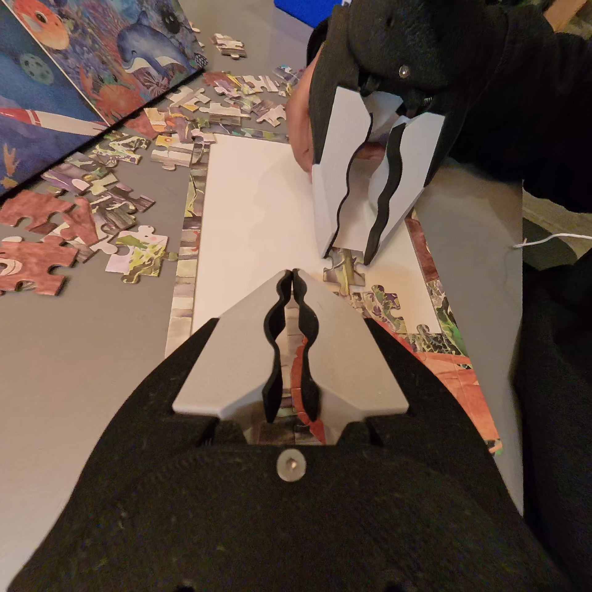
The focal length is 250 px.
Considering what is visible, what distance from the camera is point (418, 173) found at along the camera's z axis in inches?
6.51

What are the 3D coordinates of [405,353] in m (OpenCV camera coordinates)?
(0.036, 0.019, 0.081)

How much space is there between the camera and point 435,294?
0.707ft

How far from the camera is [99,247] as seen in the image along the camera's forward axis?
170 millimetres

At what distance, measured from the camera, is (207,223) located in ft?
0.647

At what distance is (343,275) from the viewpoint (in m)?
0.204

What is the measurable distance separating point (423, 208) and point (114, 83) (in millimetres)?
306

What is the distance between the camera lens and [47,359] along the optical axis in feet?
0.448

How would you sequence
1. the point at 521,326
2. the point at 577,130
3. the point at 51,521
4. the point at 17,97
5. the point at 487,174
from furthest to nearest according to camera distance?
the point at 487,174 → the point at 577,130 → the point at 521,326 → the point at 17,97 → the point at 51,521

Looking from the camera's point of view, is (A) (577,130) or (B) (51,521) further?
(A) (577,130)

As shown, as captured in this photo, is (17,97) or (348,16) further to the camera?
(17,97)

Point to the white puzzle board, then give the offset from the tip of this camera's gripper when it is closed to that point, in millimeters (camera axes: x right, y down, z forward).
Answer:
(256, 208), offset (-34, -61, 62)

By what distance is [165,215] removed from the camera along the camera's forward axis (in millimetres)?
193

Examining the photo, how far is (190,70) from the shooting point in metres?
0.265

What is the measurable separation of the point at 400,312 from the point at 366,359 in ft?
0.448

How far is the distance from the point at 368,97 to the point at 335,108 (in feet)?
0.119

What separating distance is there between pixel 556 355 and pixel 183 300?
10.79 inches

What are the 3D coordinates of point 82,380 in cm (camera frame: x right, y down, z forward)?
(-11.7, 4.6, 13.6)
